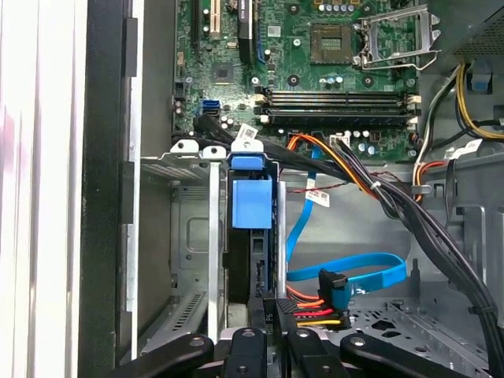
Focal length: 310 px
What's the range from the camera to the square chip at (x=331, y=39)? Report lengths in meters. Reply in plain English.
From where the picture was taken, the square chip at (x=331, y=39) is about 0.315 meters away.
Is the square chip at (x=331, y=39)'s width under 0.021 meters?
no
